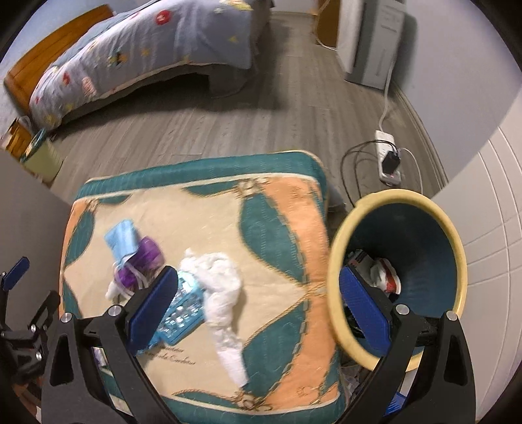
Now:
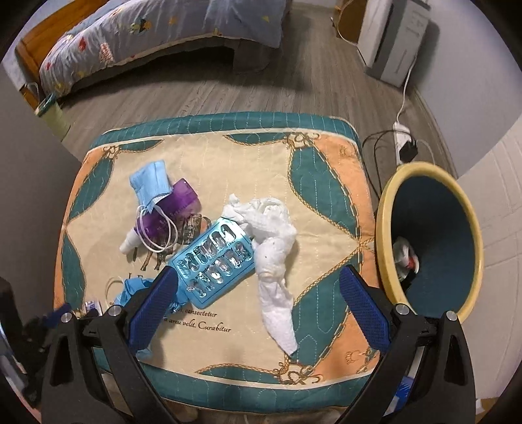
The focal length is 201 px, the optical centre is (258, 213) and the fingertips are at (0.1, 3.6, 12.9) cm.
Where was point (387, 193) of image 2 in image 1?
[342, 233]
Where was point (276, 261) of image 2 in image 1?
[219, 313]
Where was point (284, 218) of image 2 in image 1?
[229, 273]
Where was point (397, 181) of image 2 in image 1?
[355, 217]
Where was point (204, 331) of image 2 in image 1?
[175, 363]
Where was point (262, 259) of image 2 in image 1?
[207, 312]
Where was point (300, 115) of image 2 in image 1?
[251, 158]
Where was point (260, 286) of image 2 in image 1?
[211, 332]
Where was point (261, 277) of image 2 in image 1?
[209, 326]
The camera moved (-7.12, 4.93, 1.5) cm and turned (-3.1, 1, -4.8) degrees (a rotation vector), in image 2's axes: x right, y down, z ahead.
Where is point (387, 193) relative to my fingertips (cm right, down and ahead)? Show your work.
In image 1: (342, 233)
Lens distortion: too large to triangulate
Depth ≈ 21.1 cm
Right of the camera ≈ 16.0 cm
Down from the camera ≈ -2.5 cm
From the fingertips = (right, down, depth) − fingertips = (16.0, -2.5, 21.1) − (0.1, 3.6, 12.9) = (15.9, -6.1, 8.2) cm
Between the fingers? no
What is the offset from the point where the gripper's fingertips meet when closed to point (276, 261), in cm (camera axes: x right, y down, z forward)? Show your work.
In image 1: (219, 313)
Lens distortion: too large to triangulate
Depth ≈ 18.7 cm
Right of the camera = (x − centre x) × depth / focal length = (276 − 258) × 18.7 / 201 = 1.7 cm
Down from the camera = (y − centre y) × depth / focal length = (261 − 213) × 18.7 / 201 = 4.5 cm
From the fingertips = (right, down, depth) − fingertips = (1.7, 4.5, 18.7) − (0.1, 3.6, 12.9) = (1.6, 0.9, 5.8) cm
Between the fingers? no
